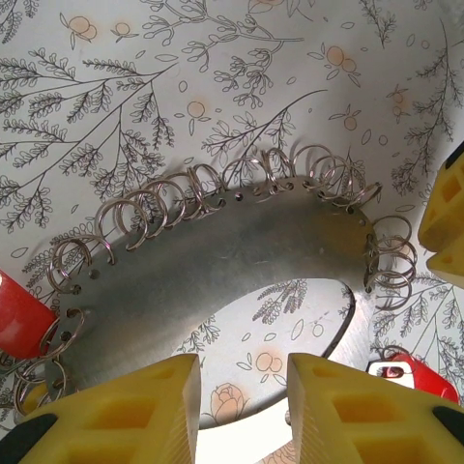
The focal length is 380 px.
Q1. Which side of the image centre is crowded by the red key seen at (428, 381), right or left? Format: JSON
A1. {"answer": "right"}

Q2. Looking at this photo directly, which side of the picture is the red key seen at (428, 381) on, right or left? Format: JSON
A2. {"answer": "right"}

